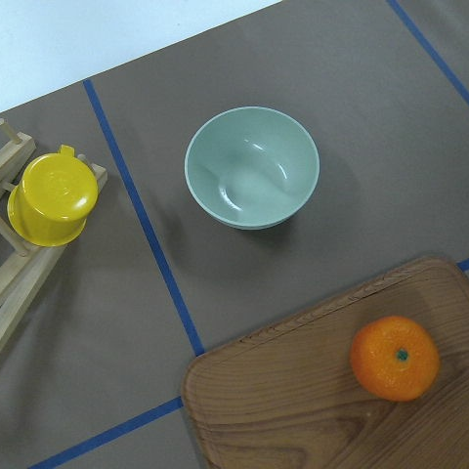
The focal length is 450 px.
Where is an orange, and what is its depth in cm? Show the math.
Pixel: (395, 359)
Endpoints: (357, 378), (432, 341)
Span in the image = √((432 - 357)² + (378 - 341)²) = 84 px
Physical span ≈ 7.0 cm
Distance = focal length · physical span / span in the image = 450 · 7.0 / 84 = 37.5 cm
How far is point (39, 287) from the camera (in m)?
0.48
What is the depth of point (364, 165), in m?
0.51
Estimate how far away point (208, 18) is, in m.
0.71
